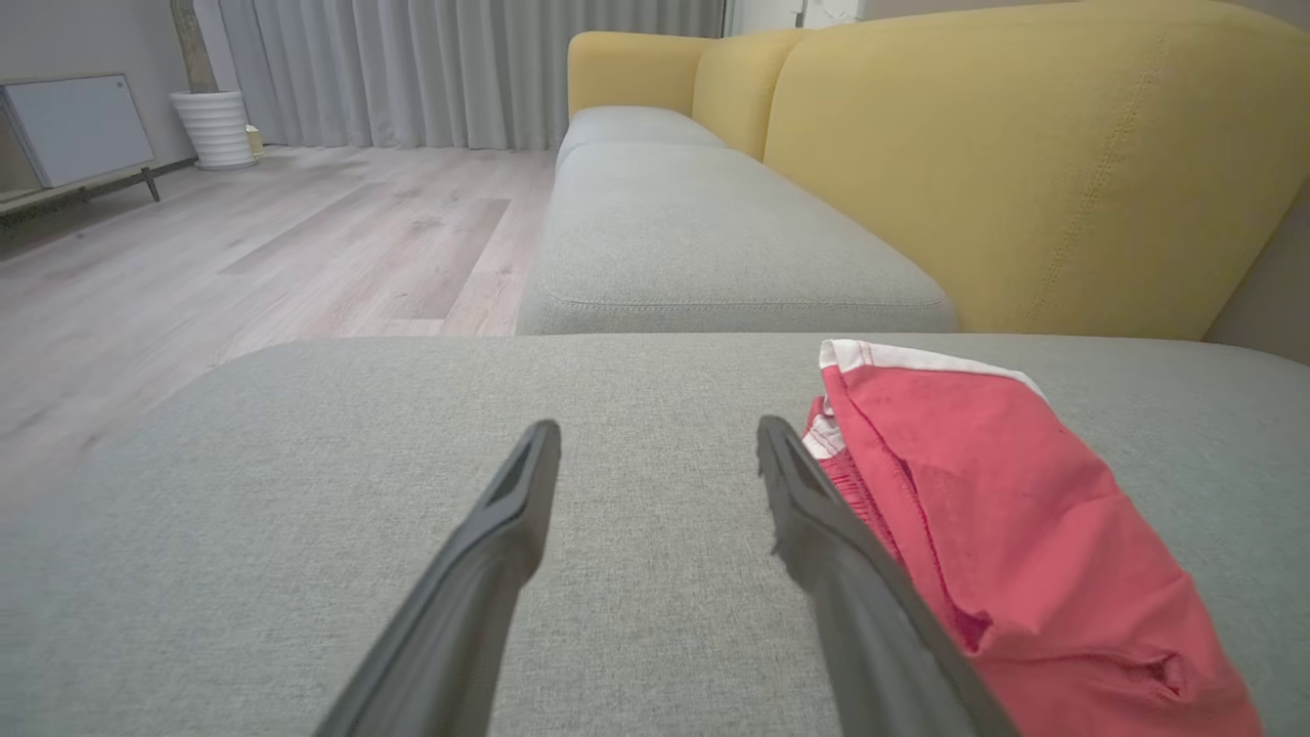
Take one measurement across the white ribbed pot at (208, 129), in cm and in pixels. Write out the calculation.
True size ~ 28.2 cm
Opposite edges: (188, 134), (245, 122)
Size in the image = sqrt((245 - 188)**2 + (134 - 122)**2) = 58 px
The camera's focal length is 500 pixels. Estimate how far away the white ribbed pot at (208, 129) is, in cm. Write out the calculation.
Distance from the camera = focal length * true size / size in the image = 500 * 28.2 / 58 = 243.1 cm
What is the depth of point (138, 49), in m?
2.233
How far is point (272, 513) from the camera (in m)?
0.241
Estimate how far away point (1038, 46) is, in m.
0.579
